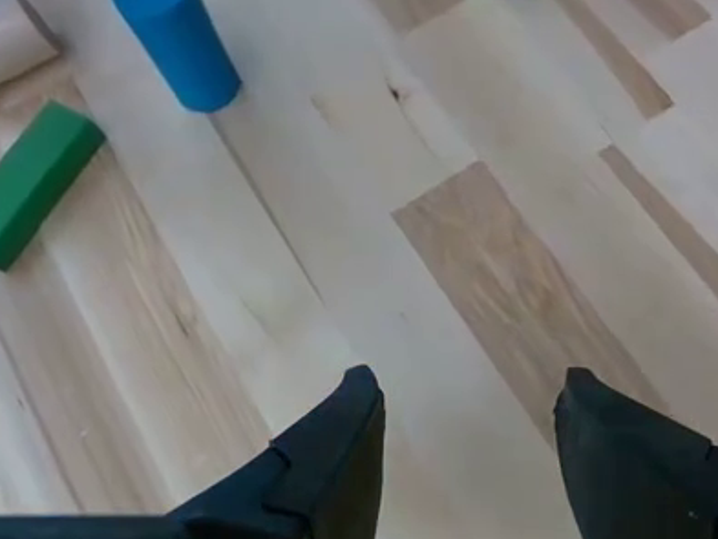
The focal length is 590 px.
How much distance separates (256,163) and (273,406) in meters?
0.106

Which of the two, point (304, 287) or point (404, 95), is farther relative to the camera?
point (404, 95)

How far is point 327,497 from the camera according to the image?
6.2 centimetres

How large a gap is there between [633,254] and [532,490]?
10.2 centimetres

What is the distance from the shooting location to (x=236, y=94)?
0.919ft

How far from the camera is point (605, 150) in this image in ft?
0.814

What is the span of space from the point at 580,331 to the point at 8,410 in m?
0.231

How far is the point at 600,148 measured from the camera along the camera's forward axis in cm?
24.9

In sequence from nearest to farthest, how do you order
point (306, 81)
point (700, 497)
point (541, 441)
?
point (700, 497) → point (541, 441) → point (306, 81)

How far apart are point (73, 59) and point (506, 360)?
24.6 cm

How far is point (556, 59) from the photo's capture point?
0.265 meters

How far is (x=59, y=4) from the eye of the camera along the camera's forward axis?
0.310 m

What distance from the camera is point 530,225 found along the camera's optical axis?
24.2cm

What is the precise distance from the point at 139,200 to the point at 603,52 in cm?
21.7

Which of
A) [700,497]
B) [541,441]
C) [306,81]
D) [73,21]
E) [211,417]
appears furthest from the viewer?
[73,21]

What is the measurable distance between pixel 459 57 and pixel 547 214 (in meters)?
0.086

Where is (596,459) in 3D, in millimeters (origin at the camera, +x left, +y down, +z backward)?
(-34, 28, -82)

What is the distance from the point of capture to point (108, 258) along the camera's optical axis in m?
0.262

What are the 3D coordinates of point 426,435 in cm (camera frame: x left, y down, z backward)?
(-2.6, 6.3, -22.1)

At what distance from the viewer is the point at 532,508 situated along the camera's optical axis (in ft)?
0.682

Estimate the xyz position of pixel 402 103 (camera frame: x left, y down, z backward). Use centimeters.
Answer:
(-2.0, -7.4, -26.8)

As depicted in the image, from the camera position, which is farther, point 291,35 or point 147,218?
point 291,35

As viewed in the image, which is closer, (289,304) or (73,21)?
(289,304)
